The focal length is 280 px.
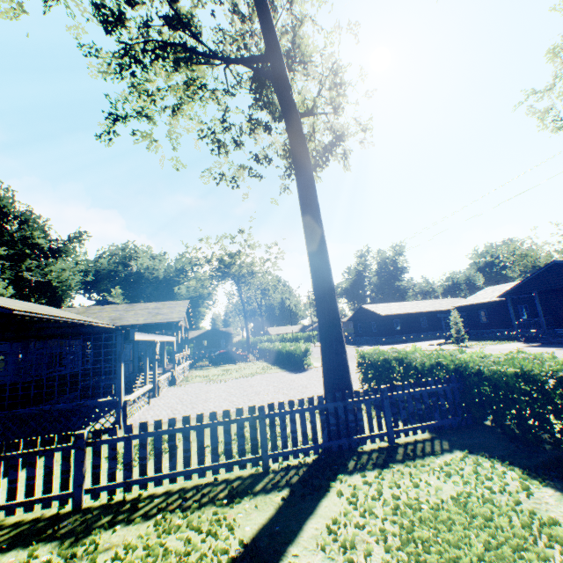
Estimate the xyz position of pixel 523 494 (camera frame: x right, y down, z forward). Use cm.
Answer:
(373, 328, 433)

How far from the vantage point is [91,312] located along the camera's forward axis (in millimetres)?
22297

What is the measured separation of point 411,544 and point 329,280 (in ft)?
17.2

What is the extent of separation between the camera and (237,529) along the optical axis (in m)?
4.17

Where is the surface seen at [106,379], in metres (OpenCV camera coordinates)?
(-11.86, 6.63, 19.03)

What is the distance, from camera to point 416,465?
543cm

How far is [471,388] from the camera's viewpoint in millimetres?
7125

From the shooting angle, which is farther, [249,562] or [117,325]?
[117,325]

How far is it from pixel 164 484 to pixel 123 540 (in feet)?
5.35

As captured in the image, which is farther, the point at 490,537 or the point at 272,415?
the point at 272,415

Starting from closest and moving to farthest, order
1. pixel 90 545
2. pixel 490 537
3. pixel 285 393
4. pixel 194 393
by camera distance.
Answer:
pixel 490 537, pixel 90 545, pixel 285 393, pixel 194 393

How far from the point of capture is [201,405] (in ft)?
42.0

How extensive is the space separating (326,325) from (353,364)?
15.9 m

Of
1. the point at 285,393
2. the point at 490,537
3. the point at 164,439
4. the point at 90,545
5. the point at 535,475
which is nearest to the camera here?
the point at 490,537

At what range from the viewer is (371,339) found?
42.9 m

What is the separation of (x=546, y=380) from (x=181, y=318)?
19789mm

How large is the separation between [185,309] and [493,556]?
22.4 meters

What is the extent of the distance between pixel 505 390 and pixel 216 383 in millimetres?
16383

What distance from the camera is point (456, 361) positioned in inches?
298

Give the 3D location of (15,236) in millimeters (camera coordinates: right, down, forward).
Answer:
(-42510, -7237, 44969)

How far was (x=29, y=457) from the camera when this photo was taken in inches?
205

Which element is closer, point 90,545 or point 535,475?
point 90,545

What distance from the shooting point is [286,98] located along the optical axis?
26.2 ft
